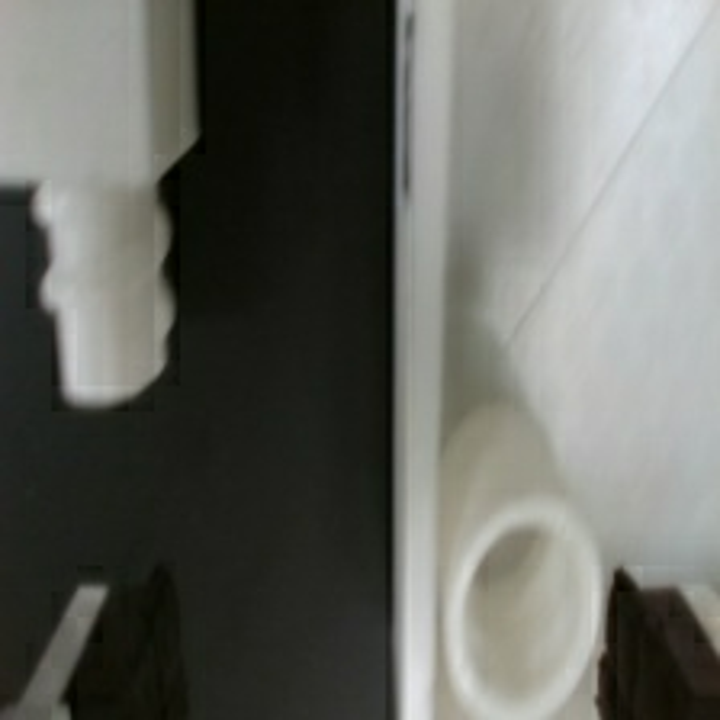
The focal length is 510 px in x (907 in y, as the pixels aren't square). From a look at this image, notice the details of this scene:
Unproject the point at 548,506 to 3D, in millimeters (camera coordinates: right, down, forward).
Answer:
(39, 18, 108)

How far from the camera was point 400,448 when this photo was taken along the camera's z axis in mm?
132

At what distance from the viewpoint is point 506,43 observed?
11.4 cm

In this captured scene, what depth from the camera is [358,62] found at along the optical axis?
0.12 metres

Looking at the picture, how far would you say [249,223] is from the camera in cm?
12.2

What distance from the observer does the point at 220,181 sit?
11.9 cm

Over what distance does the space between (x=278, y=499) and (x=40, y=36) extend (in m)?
0.08

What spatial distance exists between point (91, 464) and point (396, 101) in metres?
0.09

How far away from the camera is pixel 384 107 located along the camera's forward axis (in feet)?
0.38

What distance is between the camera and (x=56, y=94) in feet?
0.29

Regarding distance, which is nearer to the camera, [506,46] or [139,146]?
[139,146]

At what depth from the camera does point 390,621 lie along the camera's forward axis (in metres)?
0.15

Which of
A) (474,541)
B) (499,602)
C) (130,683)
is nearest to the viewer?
(130,683)

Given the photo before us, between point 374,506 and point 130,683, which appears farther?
point 374,506

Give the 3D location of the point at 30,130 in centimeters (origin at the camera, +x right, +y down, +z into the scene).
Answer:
(-5.8, -2.2, 8.8)

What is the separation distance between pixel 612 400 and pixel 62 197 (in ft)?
0.42

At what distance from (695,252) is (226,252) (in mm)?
115

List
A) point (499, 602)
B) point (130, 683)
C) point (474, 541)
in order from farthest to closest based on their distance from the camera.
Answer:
point (499, 602), point (474, 541), point (130, 683)

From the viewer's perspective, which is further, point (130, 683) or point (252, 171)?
point (252, 171)

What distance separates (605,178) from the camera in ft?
0.40

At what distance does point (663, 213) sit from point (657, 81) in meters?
0.02

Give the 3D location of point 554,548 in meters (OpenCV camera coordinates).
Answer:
(0.048, 0.027, 0.128)

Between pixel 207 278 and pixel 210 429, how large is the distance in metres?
0.02
